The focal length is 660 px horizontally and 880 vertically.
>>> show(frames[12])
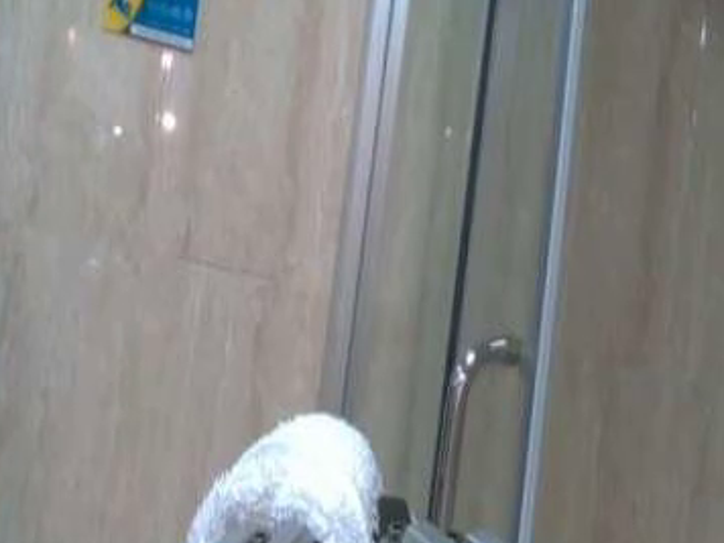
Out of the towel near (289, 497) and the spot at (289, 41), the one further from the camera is the spot at (289, 41).
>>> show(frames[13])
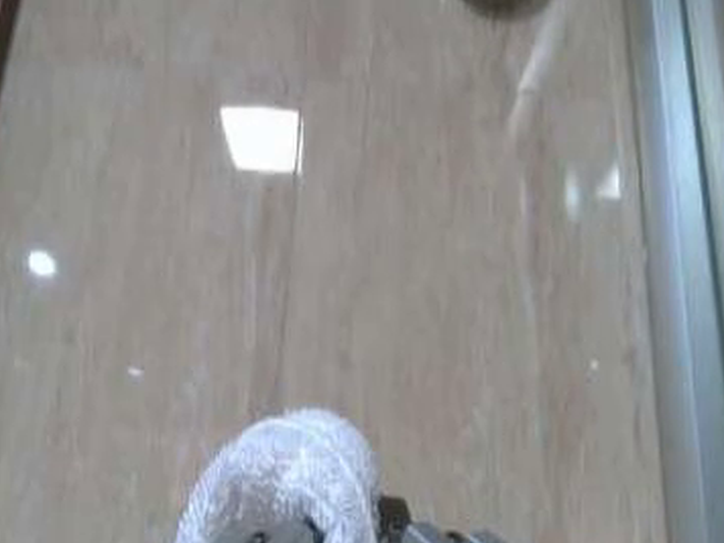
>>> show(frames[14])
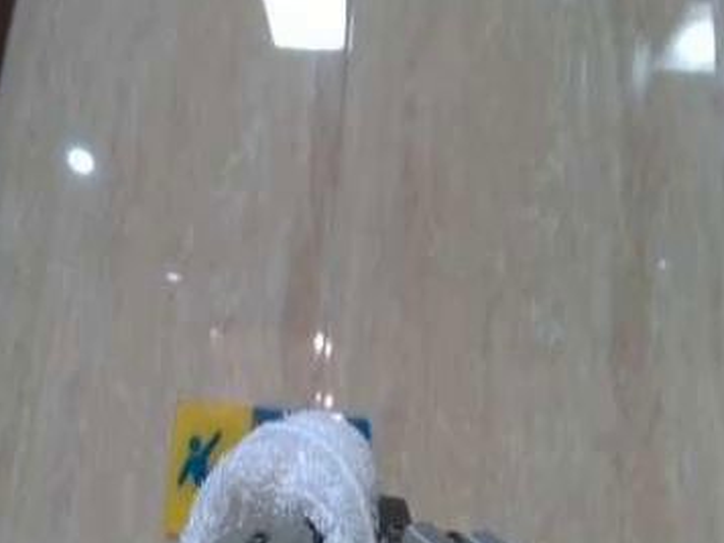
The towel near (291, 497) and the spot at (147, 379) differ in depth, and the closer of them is the towel near (291, 497).
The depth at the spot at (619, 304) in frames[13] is 46.5 cm.
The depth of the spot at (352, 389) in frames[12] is 83.6 cm.
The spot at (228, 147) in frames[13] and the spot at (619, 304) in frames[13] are 29.0 cm apart.
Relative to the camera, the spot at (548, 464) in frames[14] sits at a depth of 37.1 cm.
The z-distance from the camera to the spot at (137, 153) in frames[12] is 83.2 cm.
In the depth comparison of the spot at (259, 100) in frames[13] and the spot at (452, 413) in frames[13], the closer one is the spot at (452, 413) in frames[13].
